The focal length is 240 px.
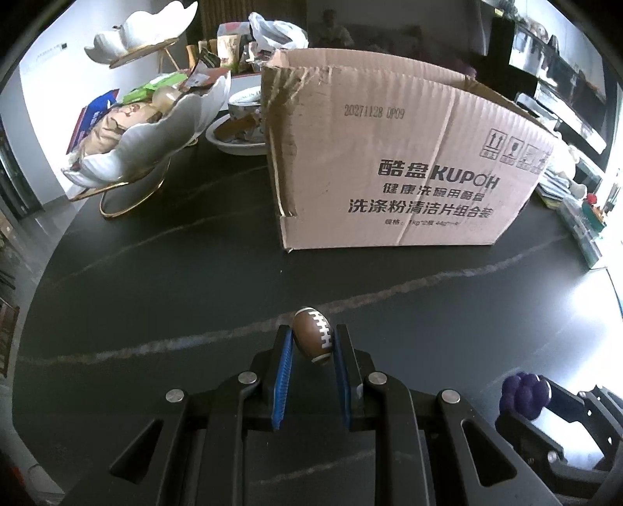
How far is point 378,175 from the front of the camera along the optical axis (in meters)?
0.142

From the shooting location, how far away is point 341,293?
19.0cm

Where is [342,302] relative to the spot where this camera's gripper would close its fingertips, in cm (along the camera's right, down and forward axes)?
(2.4, -1.0, 5.5)

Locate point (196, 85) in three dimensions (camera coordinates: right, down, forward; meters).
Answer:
(-0.153, -0.245, 0.219)

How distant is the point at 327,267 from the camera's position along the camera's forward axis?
0.204 meters

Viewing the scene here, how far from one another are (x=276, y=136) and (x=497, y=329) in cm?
23.2

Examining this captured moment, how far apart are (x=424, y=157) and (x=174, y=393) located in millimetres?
177

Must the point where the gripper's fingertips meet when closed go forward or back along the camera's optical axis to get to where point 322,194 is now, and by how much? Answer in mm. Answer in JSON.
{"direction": "forward", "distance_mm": 25}

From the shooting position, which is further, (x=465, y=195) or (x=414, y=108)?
(x=465, y=195)

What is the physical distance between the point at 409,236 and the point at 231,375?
0.184 m

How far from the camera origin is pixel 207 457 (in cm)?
4.4

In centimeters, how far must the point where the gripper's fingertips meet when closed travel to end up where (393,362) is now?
7.2

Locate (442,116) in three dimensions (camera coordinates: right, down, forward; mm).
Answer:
(74, -88, 102)

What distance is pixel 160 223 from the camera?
24.1 cm

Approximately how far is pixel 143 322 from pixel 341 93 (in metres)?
0.227

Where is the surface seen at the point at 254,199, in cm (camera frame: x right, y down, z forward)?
(-6.4, -7.9, 25.5)

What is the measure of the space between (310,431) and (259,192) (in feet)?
0.794

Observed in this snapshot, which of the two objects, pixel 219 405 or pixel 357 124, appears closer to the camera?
pixel 219 405

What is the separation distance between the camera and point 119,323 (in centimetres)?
17.1

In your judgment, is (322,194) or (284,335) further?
(322,194)

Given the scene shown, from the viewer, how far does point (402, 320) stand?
6.94 inches

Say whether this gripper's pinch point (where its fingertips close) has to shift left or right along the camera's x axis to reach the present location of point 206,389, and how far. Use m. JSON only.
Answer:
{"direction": "left", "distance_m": 0.076}

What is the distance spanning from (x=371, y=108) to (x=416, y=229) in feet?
0.383

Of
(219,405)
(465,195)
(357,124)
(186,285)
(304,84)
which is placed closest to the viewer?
(219,405)

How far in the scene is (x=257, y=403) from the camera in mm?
72

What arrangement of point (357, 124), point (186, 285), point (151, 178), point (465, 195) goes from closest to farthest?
point (357, 124)
point (465, 195)
point (186, 285)
point (151, 178)

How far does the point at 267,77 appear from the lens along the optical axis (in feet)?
0.291
